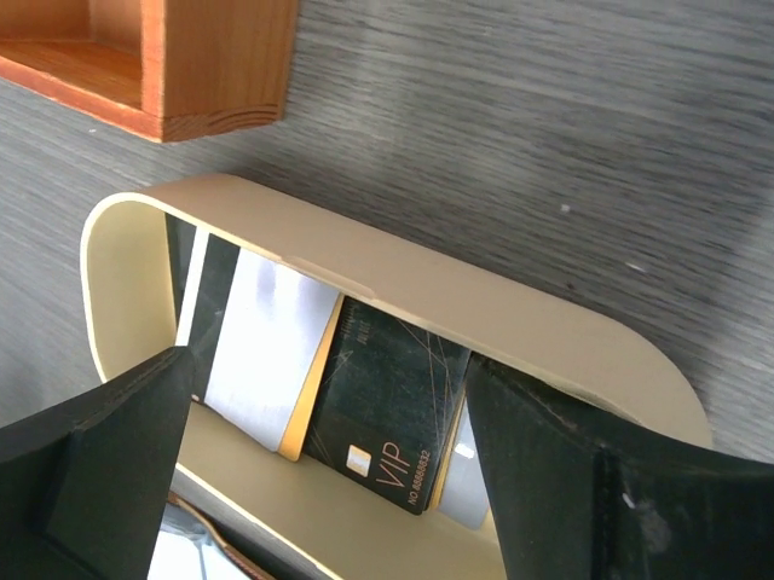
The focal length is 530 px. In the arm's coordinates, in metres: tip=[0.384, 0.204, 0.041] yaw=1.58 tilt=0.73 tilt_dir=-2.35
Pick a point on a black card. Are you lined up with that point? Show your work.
Black card: pixel (390, 395)
Where the gripper would land if lowered vertically: (349, 342)
Offset right in the picture ≈ 0.014 m
Offset up in the picture ≈ -0.016 m
Picture right, in the arm's axes = (cos(yaw), sin(yaw)) = (cos(1.58), sin(1.58)) = (-0.009, 1.000)
Picture up, in the arm's axes = (-sin(yaw), cos(yaw)) = (-1.000, -0.009)
Move = offset right · picture right + offset up · picture up = 0.014 · (-0.009, 1.000) + (-0.016) · (-1.000, -0.009) = (0.016, 0.014) m
Goal = tip + move = (0.384, 0.204) + (0.016, 0.014) = (0.400, 0.218) m
Distance to move = √(0.016² + 0.014²) = 0.021 m
Lined up (within 0.02 m)? 0.021 ≥ 0.02, so no
